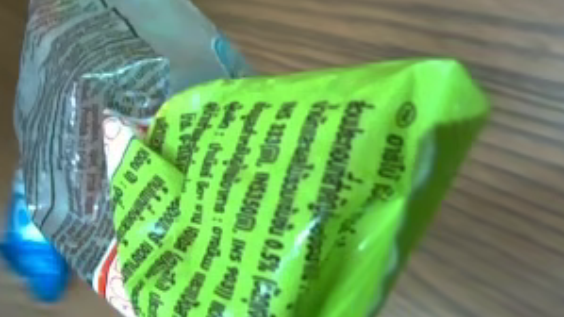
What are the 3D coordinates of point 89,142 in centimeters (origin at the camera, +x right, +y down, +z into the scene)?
(-3.5, -0.3, 10.9)

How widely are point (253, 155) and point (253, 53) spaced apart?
0.869 ft

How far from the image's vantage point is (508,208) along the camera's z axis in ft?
0.86

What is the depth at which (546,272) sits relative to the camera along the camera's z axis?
0.25 metres

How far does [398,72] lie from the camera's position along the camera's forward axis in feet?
0.24

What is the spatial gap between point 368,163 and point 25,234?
14.85 inches

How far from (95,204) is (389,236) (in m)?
0.06

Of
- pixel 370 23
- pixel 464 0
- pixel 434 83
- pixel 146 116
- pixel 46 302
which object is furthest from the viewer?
pixel 46 302

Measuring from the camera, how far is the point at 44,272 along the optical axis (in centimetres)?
39.3

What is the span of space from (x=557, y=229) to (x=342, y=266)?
206mm

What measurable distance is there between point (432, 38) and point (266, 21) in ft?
0.31

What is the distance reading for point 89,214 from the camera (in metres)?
0.11

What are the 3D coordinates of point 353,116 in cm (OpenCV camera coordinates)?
(0.8, -0.5, 7.3)

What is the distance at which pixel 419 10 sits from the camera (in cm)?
28.9

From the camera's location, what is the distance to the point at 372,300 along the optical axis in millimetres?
73

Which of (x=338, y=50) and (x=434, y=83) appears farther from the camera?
(x=338, y=50)

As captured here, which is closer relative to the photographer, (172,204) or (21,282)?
(172,204)

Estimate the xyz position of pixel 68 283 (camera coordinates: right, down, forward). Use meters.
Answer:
(-0.147, 0.086, 0.407)

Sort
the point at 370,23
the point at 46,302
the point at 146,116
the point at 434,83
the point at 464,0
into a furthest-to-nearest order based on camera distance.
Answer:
1. the point at 46,302
2. the point at 370,23
3. the point at 464,0
4. the point at 146,116
5. the point at 434,83

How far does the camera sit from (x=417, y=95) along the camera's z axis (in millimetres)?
71

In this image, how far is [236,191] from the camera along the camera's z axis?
7.9 centimetres

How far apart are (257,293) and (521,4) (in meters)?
0.23

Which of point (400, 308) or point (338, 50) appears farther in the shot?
point (338, 50)
